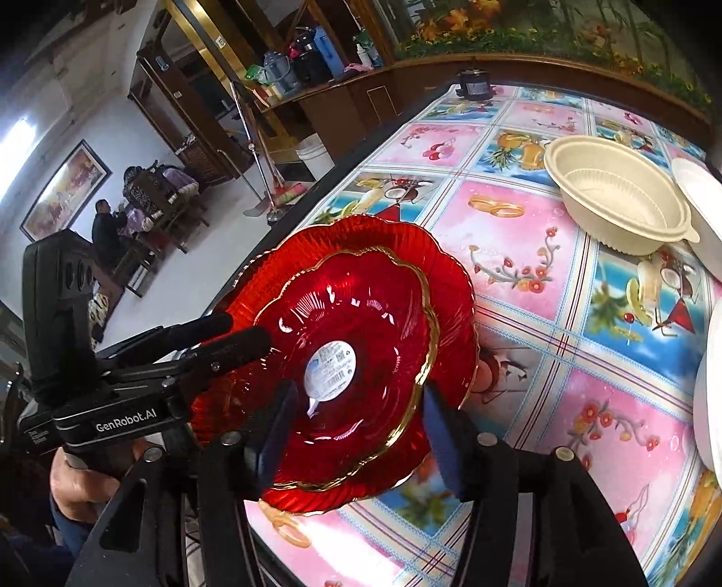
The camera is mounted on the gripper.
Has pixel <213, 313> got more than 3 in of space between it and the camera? yep
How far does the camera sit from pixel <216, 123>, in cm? 257.7
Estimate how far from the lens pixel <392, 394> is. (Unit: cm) 15.7
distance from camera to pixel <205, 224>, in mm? 2610
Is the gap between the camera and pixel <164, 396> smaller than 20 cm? yep
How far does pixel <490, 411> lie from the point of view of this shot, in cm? 14.1
